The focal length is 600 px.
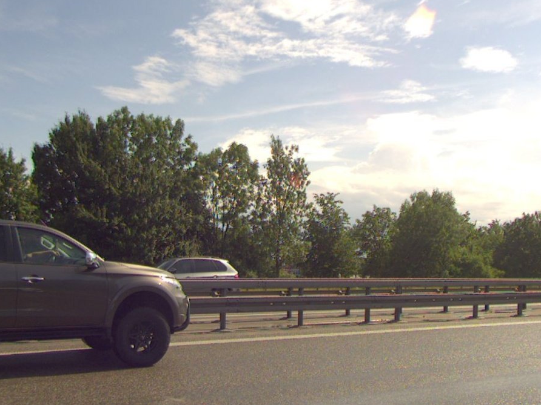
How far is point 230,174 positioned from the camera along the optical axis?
140ft

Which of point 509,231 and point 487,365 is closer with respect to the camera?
point 487,365

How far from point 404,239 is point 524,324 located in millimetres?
40709

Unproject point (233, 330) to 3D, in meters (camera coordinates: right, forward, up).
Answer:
(-0.73, 11.55, -2.41)

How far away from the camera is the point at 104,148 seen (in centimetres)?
3876

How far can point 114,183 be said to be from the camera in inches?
1445

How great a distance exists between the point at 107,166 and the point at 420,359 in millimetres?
31904

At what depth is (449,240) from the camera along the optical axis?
60562 mm

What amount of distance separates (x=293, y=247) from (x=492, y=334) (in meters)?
35.2

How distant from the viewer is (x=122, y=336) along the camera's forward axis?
24.9 feet

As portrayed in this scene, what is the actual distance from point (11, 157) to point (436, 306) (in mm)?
26627

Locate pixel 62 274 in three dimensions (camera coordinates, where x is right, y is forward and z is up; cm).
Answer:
(-260, 725, -86)

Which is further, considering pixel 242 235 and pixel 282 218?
pixel 282 218

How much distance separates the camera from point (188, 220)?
132ft

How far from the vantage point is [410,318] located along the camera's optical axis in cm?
1437

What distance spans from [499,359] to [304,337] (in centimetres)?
323

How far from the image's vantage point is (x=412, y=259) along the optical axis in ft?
175

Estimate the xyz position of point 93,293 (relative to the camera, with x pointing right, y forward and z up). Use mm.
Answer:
(-2350, 7688, -1159)

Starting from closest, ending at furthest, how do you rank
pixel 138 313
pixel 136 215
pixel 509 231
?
pixel 138 313
pixel 136 215
pixel 509 231

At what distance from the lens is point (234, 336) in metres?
10.5

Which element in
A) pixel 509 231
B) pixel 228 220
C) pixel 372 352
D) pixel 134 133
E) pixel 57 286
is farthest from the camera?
pixel 509 231

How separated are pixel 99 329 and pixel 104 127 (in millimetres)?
35016

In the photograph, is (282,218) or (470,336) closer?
(470,336)
